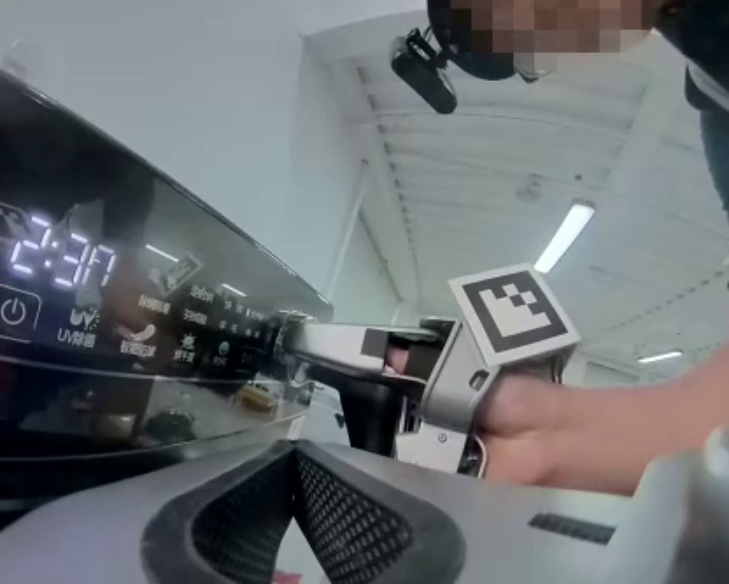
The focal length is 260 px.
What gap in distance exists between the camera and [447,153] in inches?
88.65

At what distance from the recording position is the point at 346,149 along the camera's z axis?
193.3cm

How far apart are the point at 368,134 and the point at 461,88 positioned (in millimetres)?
787

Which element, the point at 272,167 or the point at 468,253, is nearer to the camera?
the point at 272,167

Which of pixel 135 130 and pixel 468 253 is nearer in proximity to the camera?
pixel 135 130

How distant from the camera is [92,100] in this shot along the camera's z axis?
1.315ft

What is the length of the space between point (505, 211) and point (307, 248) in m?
2.214

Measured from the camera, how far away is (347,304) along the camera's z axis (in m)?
3.097

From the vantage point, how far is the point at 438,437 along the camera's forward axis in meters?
0.143

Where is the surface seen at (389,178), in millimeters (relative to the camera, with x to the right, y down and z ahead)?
(294, -1169, 2712)

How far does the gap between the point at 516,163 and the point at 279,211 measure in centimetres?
201.3

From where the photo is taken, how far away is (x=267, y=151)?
3.759 feet

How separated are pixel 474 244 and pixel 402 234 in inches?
37.97

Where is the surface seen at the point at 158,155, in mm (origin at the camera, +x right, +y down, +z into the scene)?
(-644, -479, 651)

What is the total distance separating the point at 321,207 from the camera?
1738 millimetres

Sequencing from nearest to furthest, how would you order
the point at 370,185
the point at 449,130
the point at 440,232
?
the point at 449,130 → the point at 370,185 → the point at 440,232

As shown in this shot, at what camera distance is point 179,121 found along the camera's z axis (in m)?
0.691
